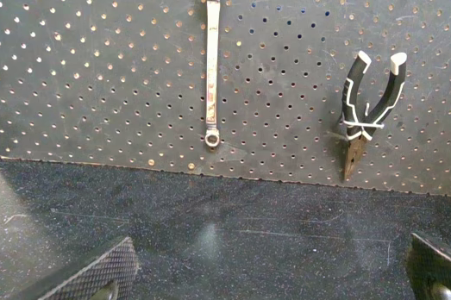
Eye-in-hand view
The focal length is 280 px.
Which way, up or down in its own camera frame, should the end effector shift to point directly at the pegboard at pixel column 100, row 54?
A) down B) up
B

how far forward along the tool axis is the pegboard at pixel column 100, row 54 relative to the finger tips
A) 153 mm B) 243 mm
B

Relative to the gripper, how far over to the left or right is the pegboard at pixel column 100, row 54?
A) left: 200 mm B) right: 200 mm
A

